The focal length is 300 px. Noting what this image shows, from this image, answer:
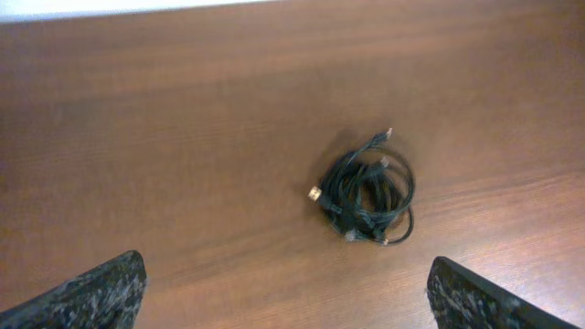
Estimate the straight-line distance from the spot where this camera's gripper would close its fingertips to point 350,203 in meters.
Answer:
0.282

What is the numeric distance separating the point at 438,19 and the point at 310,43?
0.261 metres

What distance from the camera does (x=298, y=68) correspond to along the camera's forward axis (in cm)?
47.6

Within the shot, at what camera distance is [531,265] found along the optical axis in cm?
42.2

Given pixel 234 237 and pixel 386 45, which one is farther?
pixel 386 45

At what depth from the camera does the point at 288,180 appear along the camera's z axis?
0.414 metres

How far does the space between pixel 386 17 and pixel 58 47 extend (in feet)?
1.755

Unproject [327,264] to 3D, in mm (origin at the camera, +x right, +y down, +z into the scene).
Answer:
(45, 129, 384)

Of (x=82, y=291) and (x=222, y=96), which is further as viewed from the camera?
(x=222, y=96)

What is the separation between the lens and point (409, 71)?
50.4 centimetres

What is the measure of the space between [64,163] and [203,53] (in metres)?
0.246

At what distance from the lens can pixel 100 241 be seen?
35.7 cm

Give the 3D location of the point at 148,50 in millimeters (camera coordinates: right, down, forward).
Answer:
(-221, -175, 451)

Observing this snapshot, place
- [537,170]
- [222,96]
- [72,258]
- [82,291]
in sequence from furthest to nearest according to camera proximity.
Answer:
[537,170] → [222,96] → [72,258] → [82,291]

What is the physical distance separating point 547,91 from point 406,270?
436 millimetres

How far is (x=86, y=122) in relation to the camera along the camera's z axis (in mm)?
403

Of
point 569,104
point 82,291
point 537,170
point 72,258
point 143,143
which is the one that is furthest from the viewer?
point 569,104

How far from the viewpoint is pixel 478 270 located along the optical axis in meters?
0.408

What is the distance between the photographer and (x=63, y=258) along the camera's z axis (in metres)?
0.347

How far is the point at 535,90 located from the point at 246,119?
0.519m

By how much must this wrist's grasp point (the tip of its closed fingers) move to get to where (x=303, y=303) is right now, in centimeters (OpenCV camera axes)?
(1.3, 13.8, 27.0)

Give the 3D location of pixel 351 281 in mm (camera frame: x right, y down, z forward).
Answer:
(75, 150, 382)

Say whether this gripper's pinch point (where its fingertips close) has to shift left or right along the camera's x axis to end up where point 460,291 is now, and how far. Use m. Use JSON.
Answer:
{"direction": "right", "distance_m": 0.047}

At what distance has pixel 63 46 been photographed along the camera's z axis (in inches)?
17.14

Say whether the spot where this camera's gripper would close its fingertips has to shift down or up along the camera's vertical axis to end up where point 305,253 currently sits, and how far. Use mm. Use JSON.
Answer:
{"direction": "down", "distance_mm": 81}

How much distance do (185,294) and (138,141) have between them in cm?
21.1

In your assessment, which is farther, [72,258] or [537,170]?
[537,170]
